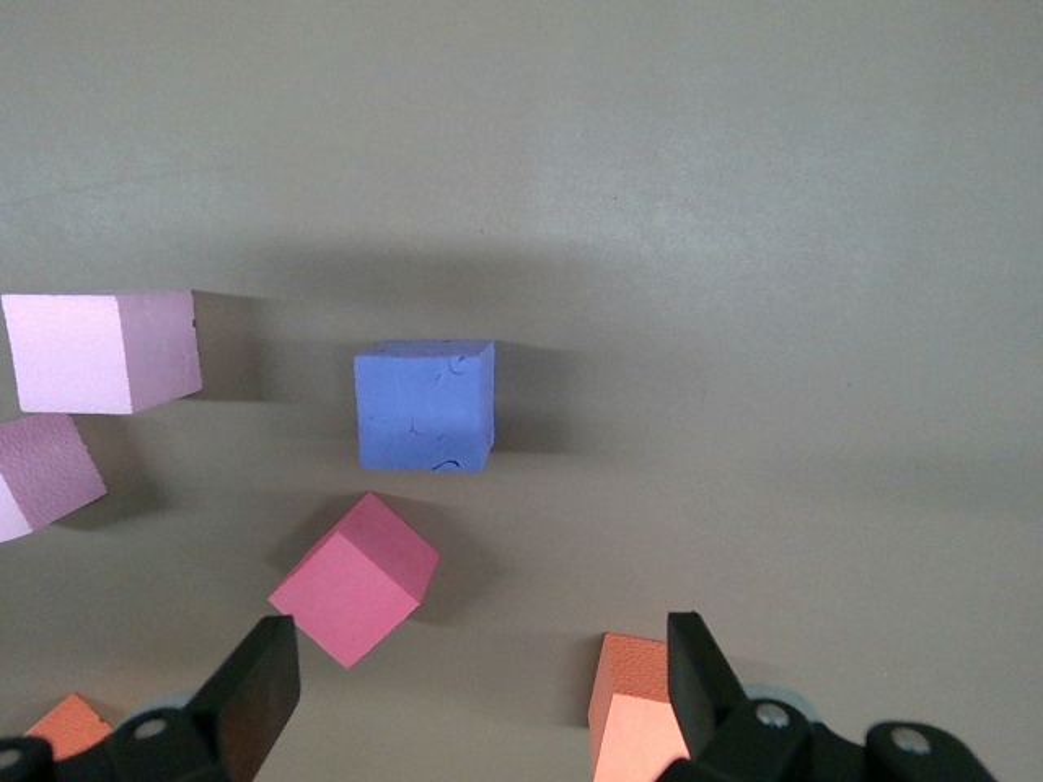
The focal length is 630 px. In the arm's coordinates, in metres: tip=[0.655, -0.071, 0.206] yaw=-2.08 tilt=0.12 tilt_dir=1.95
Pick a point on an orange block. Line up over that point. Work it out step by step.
Orange block: at (636, 733)
Where the gripper would land: (529, 422)
Offset right in the picture ≈ 0.061 m
Offset up in the picture ≈ -0.162 m
Picture right, in the arm's axes = (cos(yaw), sin(yaw)) = (cos(-2.08), sin(-2.08)) = (-0.487, -0.873)
Picture up, in the arm's axes = (-sin(yaw), cos(yaw)) = (0.873, -0.487)
Move = offset right × picture right + offset up × picture up = 0.061 × (-0.487, -0.873) + (-0.162) × (0.873, -0.487) = (-0.171, 0.026) m
New position = tip + move = (0.655, -0.071) + (-0.171, 0.026) = (0.484, -0.045) m
Distance to move = √((-0.171)² + 0.026²) = 0.173 m
Lined up before moving (within 0.02 m)? 0.173 ≥ 0.02, so no
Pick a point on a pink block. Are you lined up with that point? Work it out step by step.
Pink block: at (364, 577)
Where the gripper would land: (529, 422)
Offset right in the picture ≈ -0.085 m
Offset up in the picture ≈ -0.070 m
Picture right, in the arm's axes = (cos(yaw), sin(yaw)) = (cos(-2.08), sin(-2.08)) = (-0.487, -0.873)
Picture up, in the arm's axes = (-sin(yaw), cos(yaw)) = (0.873, -0.487)
Move = offset right × picture right + offset up × picture up = -0.085 × (-0.487, -0.873) + (-0.070) × (0.873, -0.487) = (-0.020, 0.108) m
New position = tip + move = (0.655, -0.071) + (-0.020, 0.108) = (0.635, 0.037) m
Distance to move = √((-0.020)² + 0.108²) = 0.110 m
Lined up (within 0.02 m)? 0.110 ≥ 0.02, so no
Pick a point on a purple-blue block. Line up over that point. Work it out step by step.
Purple-blue block: at (426, 391)
Where the gripper would land: (529, 422)
Offset right in the picture ≈ -0.047 m
Offset up in the picture ≈ 0.030 m
Picture right, in the arm's axes = (cos(yaw), sin(yaw)) = (cos(-2.08), sin(-2.08)) = (-0.487, -0.873)
Picture up, in the arm's axes = (-sin(yaw), cos(yaw)) = (0.873, -0.487)
Move = offset right × picture right + offset up × picture up = -0.047 × (-0.487, -0.873) + 0.030 × (0.873, -0.487) = (0.049, 0.026) m
New position = tip + move = (0.655, -0.071) + (0.049, 0.026) = (0.704, -0.045) m
Distance to move = √(0.049² + 0.026²) = 0.055 m
Lined up before moving (within 0.02 m)? 0.055 ≥ 0.02, so no
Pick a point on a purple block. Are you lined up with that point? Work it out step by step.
Purple block: at (49, 473)
Where the gripper would land: (529, 422)
Offset right in the picture ≈ -0.273 m
Offset up in the picture ≈ -0.023 m
Picture right, in the arm's axes = (cos(yaw), sin(yaw)) = (cos(-2.08), sin(-2.08)) = (-0.487, -0.873)
Picture up, in the arm's axes = (-sin(yaw), cos(yaw)) = (0.873, -0.487)
Move = offset right × picture right + offset up × picture up = -0.273 × (-0.487, -0.873) + (-0.023) × (0.873, -0.487) = (0.113, 0.250) m
New position = tip + move = (0.655, -0.071) + (0.113, 0.250) = (0.768, 0.179) m
Distance to move = √(0.113² + 0.250²) = 0.274 m
Lined up (within 0.02 m)? 0.274 ≥ 0.02, so no
